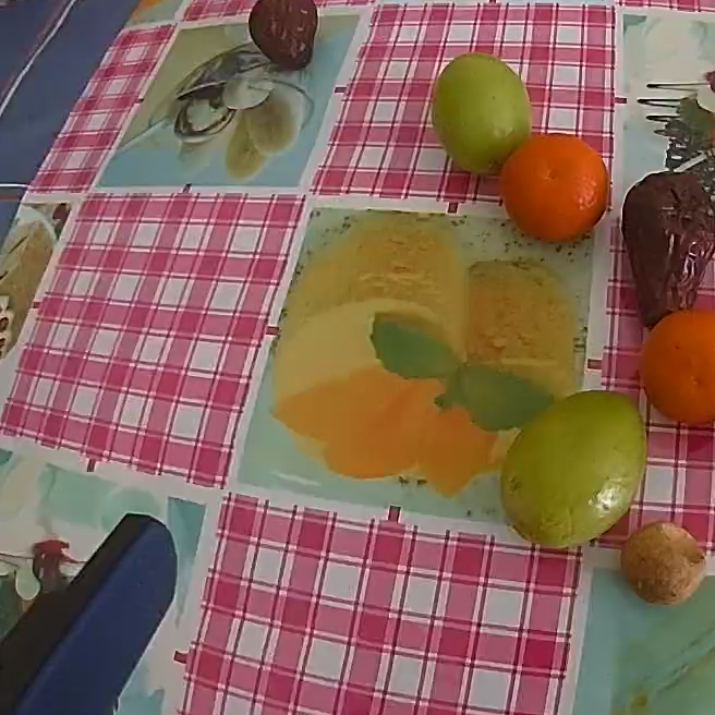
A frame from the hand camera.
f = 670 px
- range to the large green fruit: 174 millimetres
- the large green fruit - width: 41 millimetres
